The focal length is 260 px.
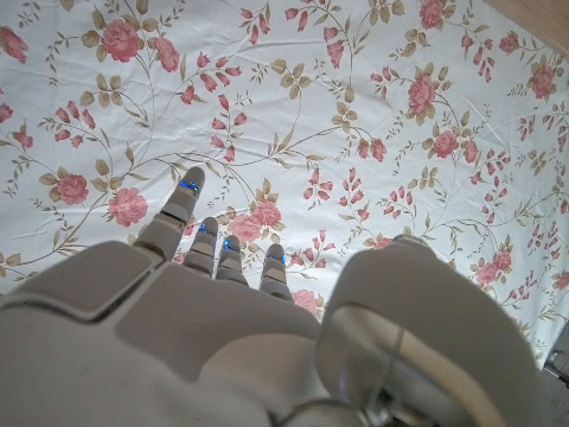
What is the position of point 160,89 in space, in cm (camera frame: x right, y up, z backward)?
(-19.4, 17.7, -39.3)

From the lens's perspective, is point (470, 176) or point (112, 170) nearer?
point (112, 170)

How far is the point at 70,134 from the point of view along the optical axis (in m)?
0.371

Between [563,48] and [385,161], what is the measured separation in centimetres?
39.7

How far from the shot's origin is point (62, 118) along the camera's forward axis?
0.363 meters

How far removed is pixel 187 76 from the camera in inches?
15.76

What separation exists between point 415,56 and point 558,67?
0.343 metres

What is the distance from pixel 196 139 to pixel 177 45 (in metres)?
0.126

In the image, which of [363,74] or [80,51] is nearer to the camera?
[80,51]

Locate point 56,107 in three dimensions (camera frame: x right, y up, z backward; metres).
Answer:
(-0.340, 0.146, -0.357)

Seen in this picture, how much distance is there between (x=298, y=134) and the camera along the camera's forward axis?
473 mm

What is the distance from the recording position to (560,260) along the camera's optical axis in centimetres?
77.0

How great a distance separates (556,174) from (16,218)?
1104 mm

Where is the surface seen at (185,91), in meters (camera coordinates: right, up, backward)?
(-0.158, 0.177, -0.405)

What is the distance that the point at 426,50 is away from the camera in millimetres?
504

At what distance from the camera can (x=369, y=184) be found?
539mm

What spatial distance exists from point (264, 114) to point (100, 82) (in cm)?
25.4

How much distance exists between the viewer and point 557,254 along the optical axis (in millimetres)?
761

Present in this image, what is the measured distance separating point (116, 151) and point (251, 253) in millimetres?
283

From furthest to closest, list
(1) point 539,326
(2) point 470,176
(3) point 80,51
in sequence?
1. (1) point 539,326
2. (2) point 470,176
3. (3) point 80,51

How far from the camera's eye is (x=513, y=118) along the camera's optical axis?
1.990ft

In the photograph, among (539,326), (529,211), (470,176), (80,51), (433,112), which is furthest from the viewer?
(539,326)

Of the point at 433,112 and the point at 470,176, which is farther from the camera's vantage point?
the point at 470,176
